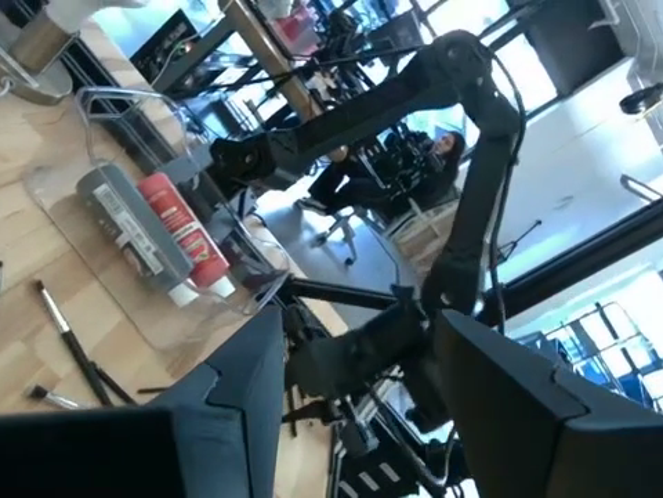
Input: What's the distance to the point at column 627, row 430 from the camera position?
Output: 4.5 cm
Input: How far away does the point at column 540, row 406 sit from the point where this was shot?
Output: 6.0 cm
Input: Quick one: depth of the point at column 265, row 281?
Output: 63.1 cm
